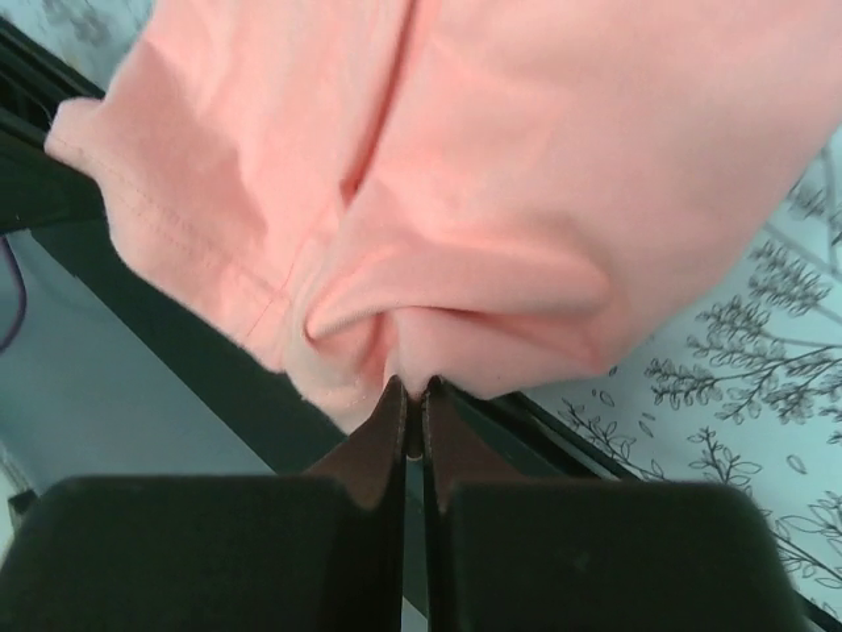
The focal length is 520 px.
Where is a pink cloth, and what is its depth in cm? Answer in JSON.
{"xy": [471, 191], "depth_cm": 14.8}
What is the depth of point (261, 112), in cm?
19.1
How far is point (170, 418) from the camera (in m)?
0.336
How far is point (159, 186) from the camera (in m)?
0.182
